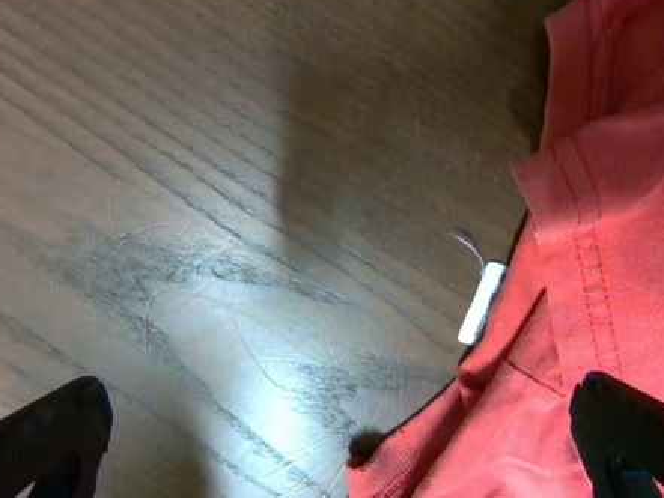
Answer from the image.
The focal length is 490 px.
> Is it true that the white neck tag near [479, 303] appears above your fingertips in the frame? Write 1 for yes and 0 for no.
1
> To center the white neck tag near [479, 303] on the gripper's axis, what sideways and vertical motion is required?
0.051 metres to the right / 0.030 metres down
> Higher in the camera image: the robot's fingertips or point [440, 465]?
the robot's fingertips
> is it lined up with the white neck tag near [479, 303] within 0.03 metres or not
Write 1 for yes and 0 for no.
0
